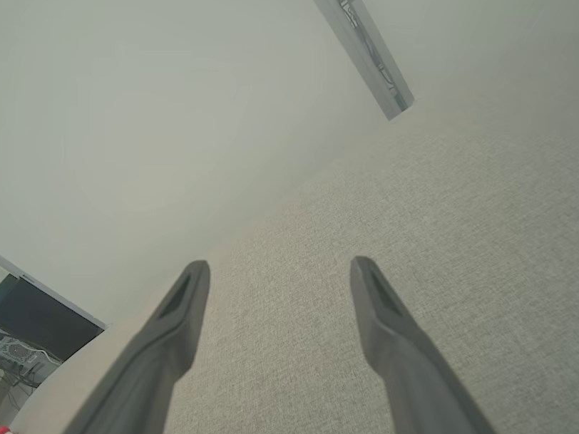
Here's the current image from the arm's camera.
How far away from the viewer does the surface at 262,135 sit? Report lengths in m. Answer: 0.768 m
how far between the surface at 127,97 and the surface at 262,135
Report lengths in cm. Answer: 28.5 cm
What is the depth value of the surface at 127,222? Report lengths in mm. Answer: 849 mm
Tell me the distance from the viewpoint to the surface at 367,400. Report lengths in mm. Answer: 205 mm
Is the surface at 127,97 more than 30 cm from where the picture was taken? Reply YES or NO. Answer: YES
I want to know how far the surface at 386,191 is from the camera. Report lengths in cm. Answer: 34.3 cm
